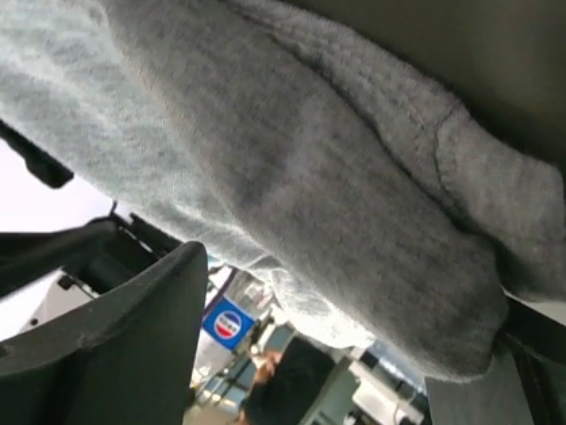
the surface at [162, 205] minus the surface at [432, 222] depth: 5.8 centimeters
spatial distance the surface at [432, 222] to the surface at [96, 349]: 5.5 centimeters
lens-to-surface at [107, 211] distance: 91.3 centimeters
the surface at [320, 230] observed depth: 8.7 centimeters
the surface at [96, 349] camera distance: 7.9 centimeters
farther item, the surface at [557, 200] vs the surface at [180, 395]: the surface at [180, 395]
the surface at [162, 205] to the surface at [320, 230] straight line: 6.9 centimeters
